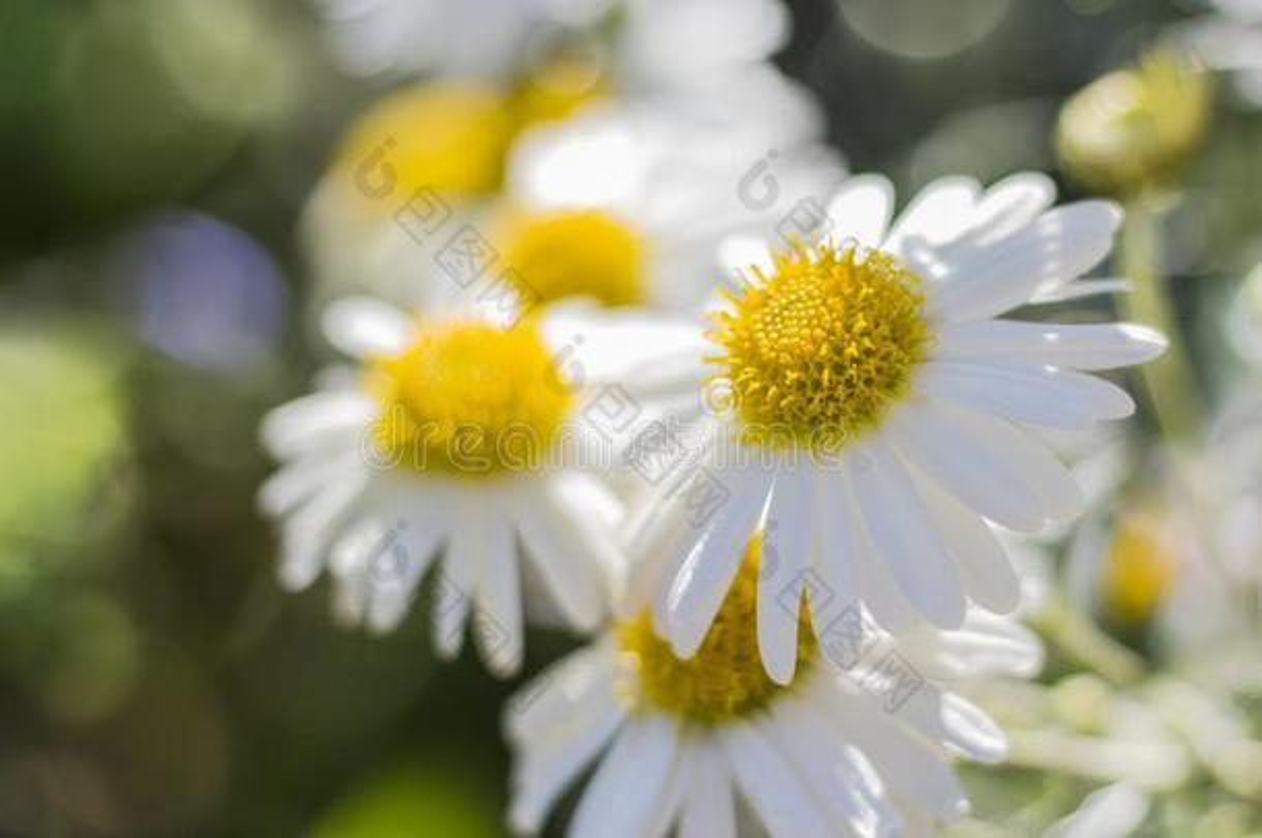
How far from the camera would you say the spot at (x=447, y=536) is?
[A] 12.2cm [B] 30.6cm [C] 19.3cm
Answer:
[C]
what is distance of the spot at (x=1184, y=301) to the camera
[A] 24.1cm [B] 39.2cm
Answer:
[A]
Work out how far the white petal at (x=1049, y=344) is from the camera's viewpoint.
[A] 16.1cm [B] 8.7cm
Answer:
[A]
